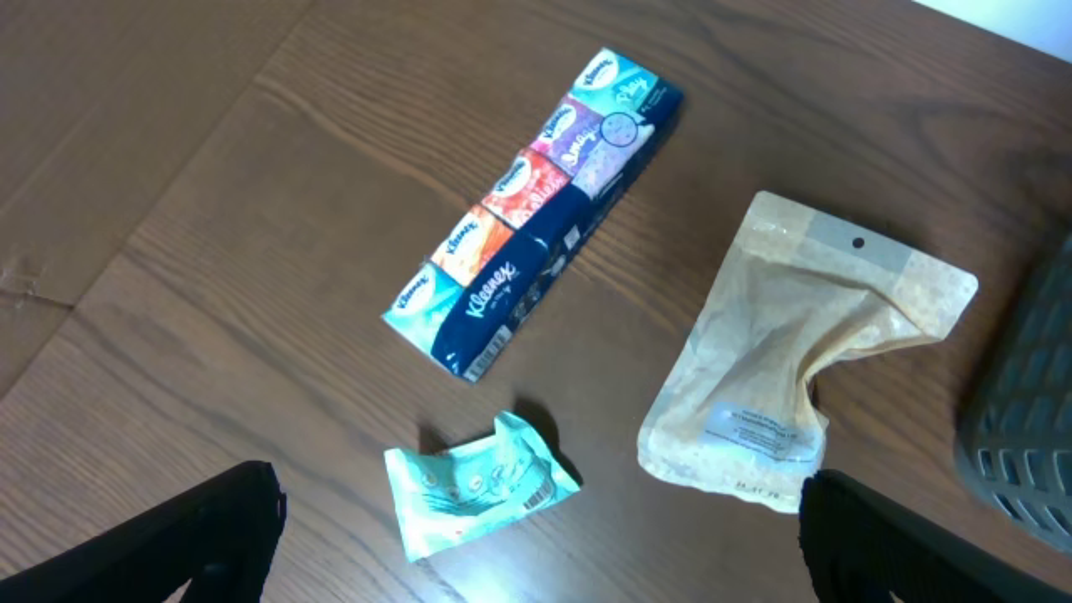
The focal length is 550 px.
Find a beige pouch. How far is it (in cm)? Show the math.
Location: (828, 295)
Edges: (740, 497), (871, 231)
Size in the image = √((871 - 740)² + (497 - 231)²) = 297 px
Physical size ≈ 20.6 cm
Depth = focal length · physical size / size in the image = 550 · 20.6 / 297 = 38.1 cm
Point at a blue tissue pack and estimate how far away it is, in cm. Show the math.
Location: (572, 175)
Edges: (425, 354), (647, 72)
Size in the image = √((647 - 425)² + (354 - 72)²) = 359 px
Physical size ≈ 26.4 cm
Depth = focal length · physical size / size in the image = 550 · 26.4 / 359 = 40.4 cm
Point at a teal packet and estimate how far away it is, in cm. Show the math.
Location: (471, 488)
Edges: (395, 507), (551, 455)
Size in the image = √((551 - 395)² + (507 - 455)²) = 164 px
Physical size ≈ 11.1 cm
Depth = focal length · physical size / size in the image = 550 · 11.1 / 164 = 37.2 cm
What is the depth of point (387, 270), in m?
0.451
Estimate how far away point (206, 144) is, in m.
0.499
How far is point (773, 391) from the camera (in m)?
0.351
